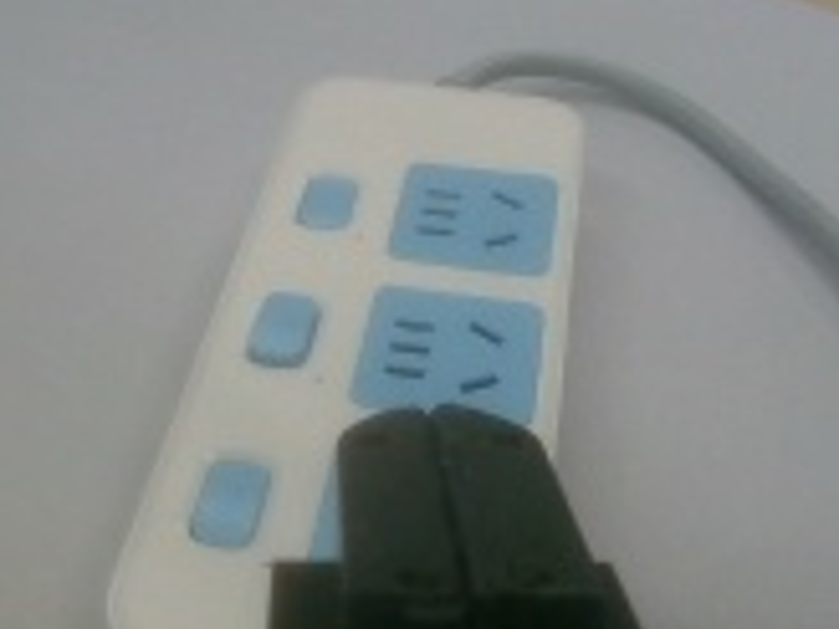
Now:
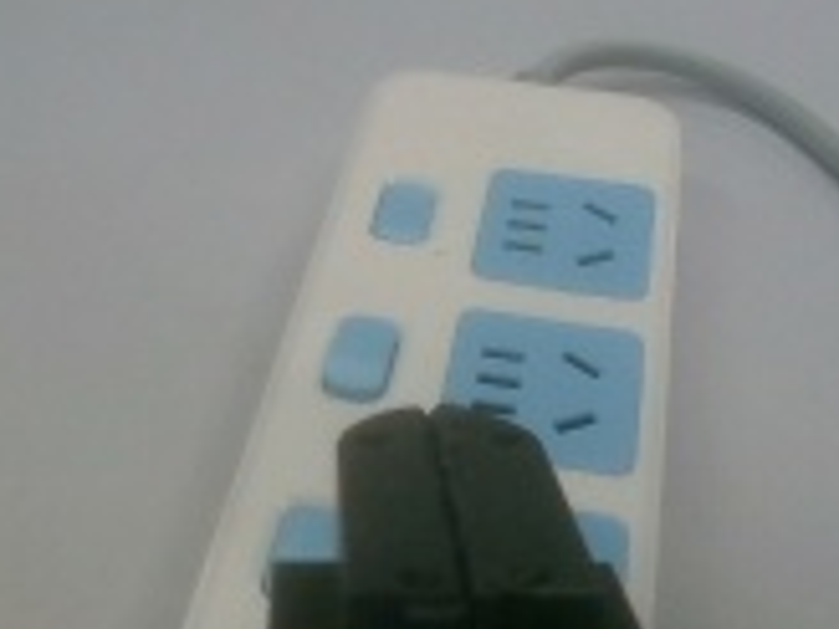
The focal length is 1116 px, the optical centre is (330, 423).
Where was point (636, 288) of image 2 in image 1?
[539, 266]
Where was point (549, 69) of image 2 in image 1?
[469, 76]
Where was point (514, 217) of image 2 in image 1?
[428, 205]
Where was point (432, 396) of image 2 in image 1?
[349, 364]
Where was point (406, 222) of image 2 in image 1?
[329, 211]
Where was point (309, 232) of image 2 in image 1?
[245, 229]
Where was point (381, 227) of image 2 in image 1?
[305, 216]
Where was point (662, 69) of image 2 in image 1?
[576, 78]
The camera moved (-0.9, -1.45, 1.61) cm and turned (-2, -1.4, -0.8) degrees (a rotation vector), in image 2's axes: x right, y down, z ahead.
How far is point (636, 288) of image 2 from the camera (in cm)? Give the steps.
Same point in image 1: (539, 266)
Lens distortion: small
Corrected for the turn = (539, 266) rotated by (2, 1.4, 0.8) degrees = (571, 228)
Shift in x = 571 − 636 = -65 px
Pixels from centre = 571 − 330 = 241 px
Depth = (focal length × move right − pixels from centre × move ahead) / shift = (1116 × (-0.9) − 241 × 1.61) / (-65) = (-1004.4 − 388.01) / (-65) = -1392.41 / (-65) = 21.4 cm
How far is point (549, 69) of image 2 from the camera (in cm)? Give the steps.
Same point in image 1: (469, 76)
Lens distortion: small
Corrected for the turn = (469, 76) rotated by (2, 1.4, 0.8) degrees = (504, 34)
Shift in x = 504 − 549 = -45 px
Pixels from centre = 504 − 330 = 174 px
Depth = (focal length × move right − pixels from centre × move ahead) / shift = (1116 × (-0.9) − 174 × 1.61) / (-45) = (-1004.4 − 280.14) / (-45) = -1284.54 / (-45) = 28.5 cm
